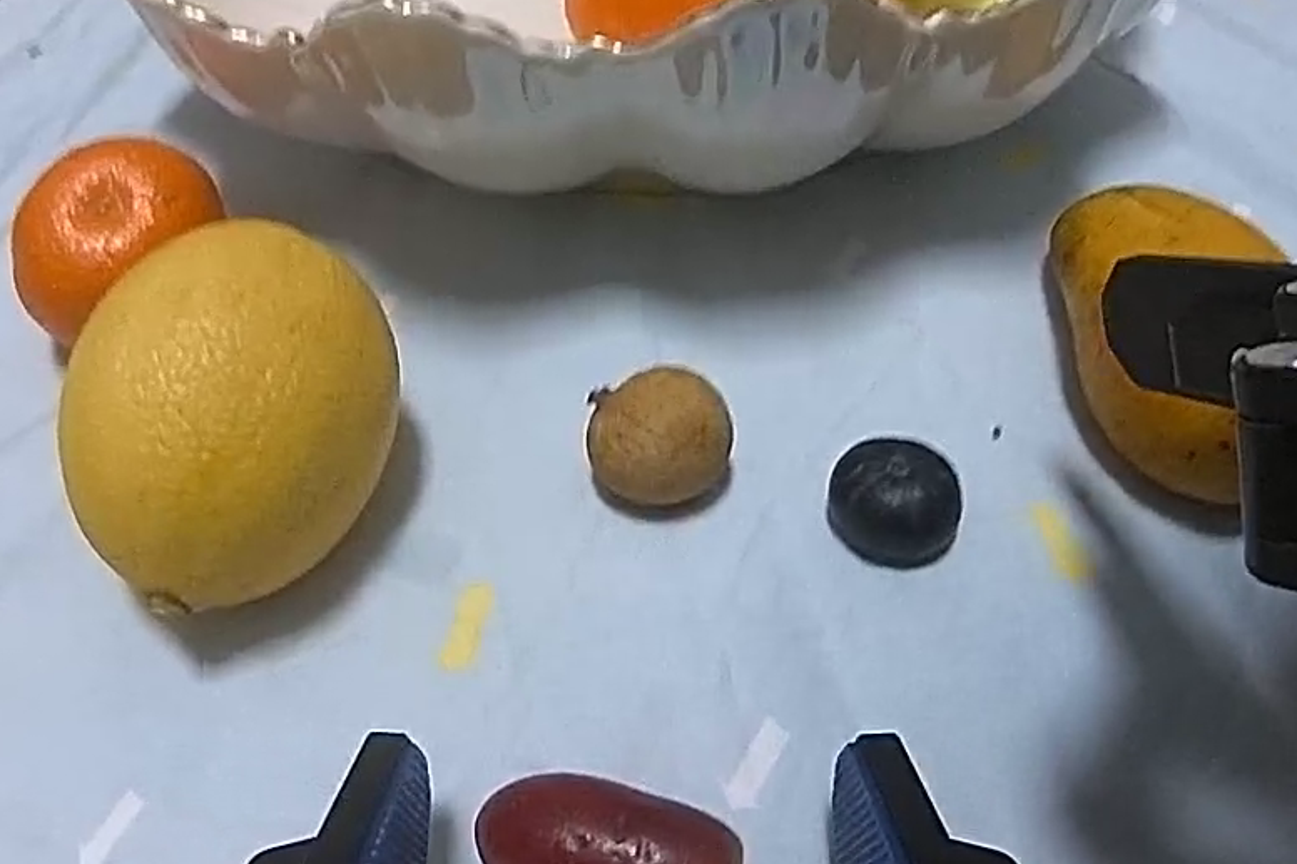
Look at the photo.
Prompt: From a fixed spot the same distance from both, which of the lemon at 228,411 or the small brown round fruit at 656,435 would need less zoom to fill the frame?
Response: the lemon

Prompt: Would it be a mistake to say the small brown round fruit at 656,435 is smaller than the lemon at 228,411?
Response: no

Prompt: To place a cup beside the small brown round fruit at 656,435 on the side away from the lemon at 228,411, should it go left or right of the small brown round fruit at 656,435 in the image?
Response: right

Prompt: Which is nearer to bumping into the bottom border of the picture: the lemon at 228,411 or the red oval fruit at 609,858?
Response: the red oval fruit

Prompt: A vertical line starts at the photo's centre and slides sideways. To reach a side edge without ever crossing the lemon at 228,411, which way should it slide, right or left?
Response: right

